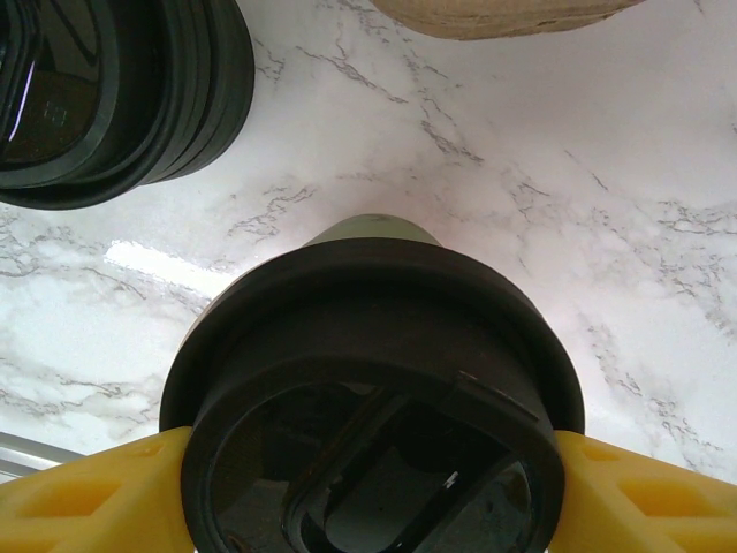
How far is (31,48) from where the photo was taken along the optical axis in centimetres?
10.0

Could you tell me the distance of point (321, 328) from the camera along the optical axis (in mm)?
73

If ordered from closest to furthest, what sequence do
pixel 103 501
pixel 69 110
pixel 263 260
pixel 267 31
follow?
1. pixel 103 501
2. pixel 69 110
3. pixel 267 31
4. pixel 263 260

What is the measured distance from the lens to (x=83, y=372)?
225 mm

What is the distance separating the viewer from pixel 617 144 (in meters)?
0.183

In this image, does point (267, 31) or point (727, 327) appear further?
point (727, 327)

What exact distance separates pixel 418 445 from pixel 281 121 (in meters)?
0.149

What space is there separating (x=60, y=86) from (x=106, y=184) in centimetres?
2.8

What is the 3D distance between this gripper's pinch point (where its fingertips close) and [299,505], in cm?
1.8

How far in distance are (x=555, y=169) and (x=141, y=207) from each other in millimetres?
178

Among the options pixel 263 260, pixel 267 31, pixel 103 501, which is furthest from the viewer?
pixel 263 260

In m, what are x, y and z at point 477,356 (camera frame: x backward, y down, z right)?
(-0.074, 0.012, 0.018)

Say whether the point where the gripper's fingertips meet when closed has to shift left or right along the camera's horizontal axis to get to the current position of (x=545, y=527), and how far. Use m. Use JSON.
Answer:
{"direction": "right", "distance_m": 0.030}

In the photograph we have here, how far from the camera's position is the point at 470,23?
116mm

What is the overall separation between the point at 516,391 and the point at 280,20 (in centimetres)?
16.5

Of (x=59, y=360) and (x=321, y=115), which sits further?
(x=59, y=360)

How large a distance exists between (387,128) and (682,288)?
0.149m

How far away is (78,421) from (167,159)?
0.177 m

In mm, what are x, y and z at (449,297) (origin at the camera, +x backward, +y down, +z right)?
(-83, 3, 15)

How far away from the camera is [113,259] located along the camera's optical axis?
206 millimetres

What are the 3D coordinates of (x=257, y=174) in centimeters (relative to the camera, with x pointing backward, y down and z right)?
(-19.2, -4.5, -4.7)

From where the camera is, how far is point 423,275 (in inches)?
3.15

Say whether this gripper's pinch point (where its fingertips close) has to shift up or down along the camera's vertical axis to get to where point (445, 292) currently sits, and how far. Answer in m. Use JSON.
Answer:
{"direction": "up", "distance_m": 0.034}

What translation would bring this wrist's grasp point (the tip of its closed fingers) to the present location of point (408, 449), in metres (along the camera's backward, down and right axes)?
(0.017, -0.008, 0.006)

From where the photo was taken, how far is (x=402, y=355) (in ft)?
0.223

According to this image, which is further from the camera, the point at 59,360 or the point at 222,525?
the point at 59,360

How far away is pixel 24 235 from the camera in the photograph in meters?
0.203
